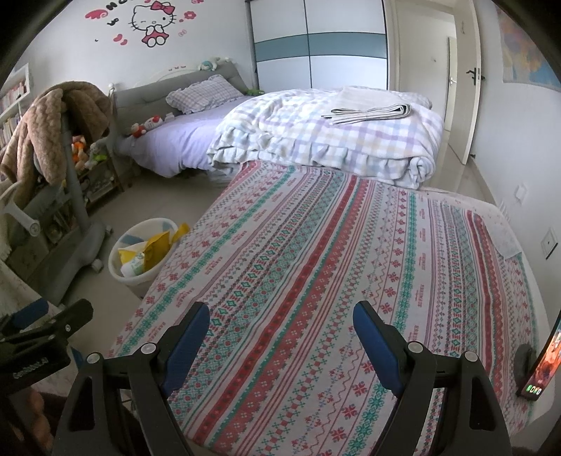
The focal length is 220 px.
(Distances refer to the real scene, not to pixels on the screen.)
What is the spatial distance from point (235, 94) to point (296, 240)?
1.985m

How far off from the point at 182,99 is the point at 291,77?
1.430 metres

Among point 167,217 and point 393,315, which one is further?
point 167,217

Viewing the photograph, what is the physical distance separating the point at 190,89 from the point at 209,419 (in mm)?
2065

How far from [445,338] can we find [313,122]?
1.701 feet

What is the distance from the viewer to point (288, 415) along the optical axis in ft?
0.564

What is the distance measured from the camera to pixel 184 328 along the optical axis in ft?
0.273

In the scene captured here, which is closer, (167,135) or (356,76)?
(167,135)

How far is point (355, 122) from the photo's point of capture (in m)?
0.417

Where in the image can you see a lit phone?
(545,361)

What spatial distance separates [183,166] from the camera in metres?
0.947

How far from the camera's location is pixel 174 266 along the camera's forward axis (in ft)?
1.092

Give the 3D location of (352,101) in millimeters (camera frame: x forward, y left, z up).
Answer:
(441, -178, 369)

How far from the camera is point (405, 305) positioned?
0.824 ft

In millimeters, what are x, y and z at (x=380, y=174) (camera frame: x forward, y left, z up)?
(437, -223, 163)

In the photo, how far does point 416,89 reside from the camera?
79.32 inches

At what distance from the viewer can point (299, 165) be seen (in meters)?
0.515

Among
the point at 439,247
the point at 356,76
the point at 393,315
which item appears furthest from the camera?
the point at 356,76
